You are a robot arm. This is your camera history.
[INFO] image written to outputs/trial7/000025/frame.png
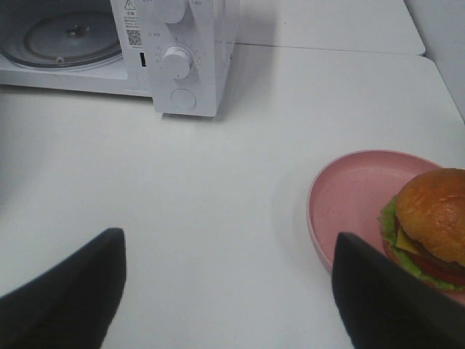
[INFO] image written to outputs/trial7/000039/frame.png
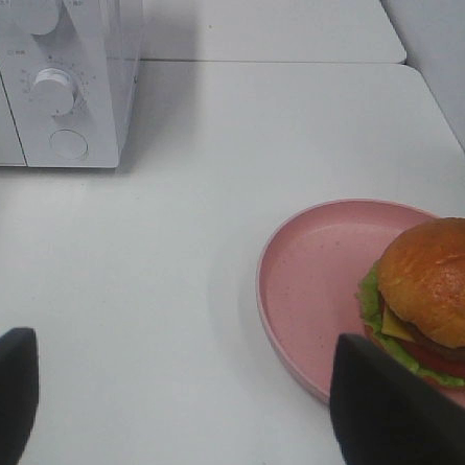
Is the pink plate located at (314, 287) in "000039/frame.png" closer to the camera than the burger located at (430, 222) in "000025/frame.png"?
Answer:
no
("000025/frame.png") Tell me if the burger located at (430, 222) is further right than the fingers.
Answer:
yes
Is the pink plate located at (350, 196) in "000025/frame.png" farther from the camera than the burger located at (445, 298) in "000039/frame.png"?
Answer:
yes
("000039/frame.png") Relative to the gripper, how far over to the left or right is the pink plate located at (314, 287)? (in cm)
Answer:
10.8 cm right
